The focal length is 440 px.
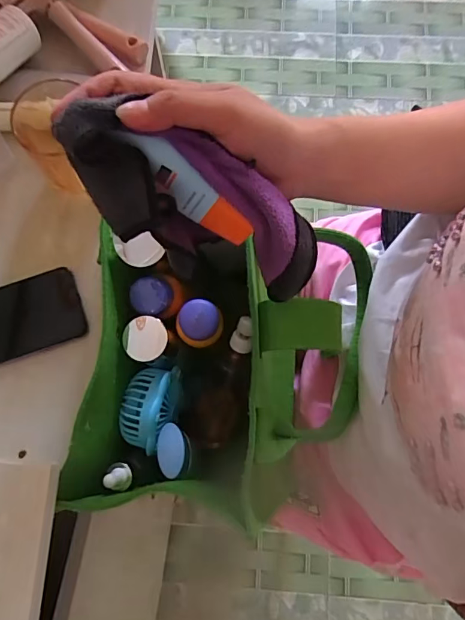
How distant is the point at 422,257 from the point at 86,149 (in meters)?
0.305

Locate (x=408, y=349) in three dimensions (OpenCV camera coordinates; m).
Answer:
(0.119, 0.027, 0.297)

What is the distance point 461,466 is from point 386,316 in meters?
0.179

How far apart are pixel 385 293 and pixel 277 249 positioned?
0.543 ft

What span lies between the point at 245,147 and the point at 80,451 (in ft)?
0.844

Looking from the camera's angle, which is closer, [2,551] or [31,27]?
[2,551]

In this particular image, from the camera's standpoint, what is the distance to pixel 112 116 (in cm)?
23.1

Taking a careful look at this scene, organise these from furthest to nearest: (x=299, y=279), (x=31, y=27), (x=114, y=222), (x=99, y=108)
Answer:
(x=31, y=27) → (x=299, y=279) → (x=114, y=222) → (x=99, y=108)

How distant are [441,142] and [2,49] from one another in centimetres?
42.0

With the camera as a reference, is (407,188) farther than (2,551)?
Yes

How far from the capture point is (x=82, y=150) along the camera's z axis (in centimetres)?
22.6

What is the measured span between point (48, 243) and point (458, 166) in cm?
37.5

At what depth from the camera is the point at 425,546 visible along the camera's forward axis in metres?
0.370

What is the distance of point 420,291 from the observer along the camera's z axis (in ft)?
0.975

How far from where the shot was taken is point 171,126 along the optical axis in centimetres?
23.6

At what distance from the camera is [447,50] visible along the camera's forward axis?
124.5cm

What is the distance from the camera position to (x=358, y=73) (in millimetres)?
1233

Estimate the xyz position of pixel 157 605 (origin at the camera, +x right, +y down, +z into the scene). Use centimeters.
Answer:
(-16.0, 63.0, 91.5)

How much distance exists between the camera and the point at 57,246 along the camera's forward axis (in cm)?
44.1

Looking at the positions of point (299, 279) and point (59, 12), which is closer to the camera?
point (299, 279)

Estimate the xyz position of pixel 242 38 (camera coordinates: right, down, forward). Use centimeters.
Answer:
(2.7, -76.3, 124.6)

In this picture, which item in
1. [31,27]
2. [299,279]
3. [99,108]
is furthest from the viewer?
[31,27]

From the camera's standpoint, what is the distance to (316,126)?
269mm
